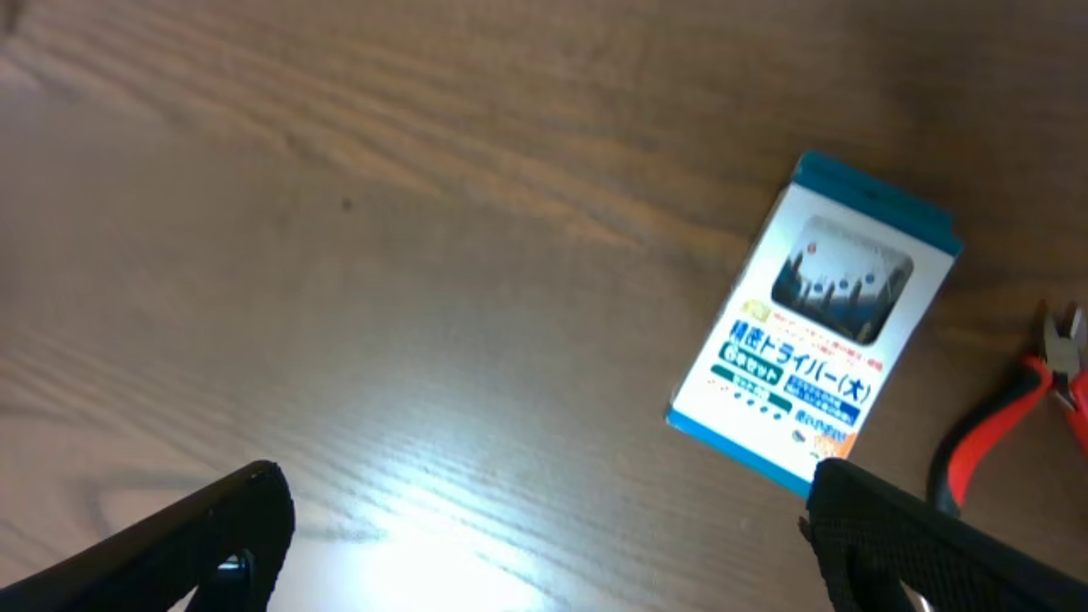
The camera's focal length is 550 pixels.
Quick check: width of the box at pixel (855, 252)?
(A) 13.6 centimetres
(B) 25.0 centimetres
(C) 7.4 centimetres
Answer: C
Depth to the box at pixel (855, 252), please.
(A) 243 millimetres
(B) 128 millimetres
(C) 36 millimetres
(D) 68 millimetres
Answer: A
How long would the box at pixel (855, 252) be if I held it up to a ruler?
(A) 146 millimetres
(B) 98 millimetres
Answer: A
